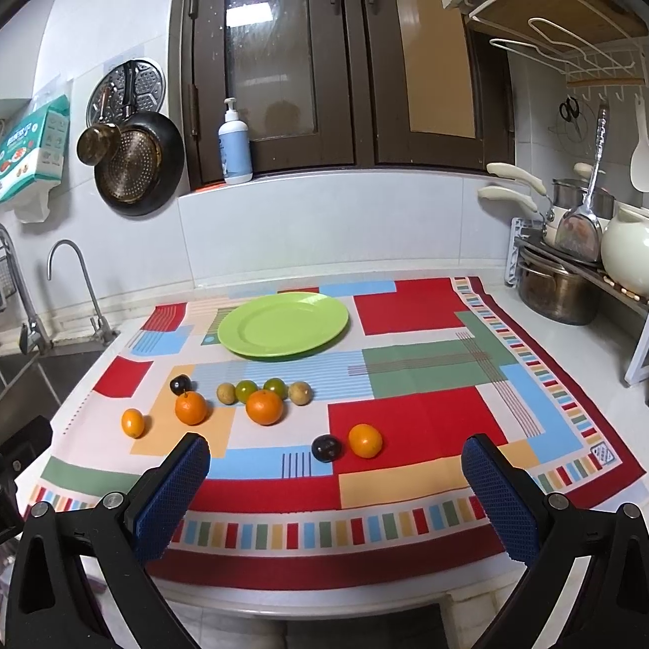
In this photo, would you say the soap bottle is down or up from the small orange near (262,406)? up
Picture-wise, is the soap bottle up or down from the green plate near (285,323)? up
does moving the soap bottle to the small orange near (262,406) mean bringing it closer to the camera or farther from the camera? closer
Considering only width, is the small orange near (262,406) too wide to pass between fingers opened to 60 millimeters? no
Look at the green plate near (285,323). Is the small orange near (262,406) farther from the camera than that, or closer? closer
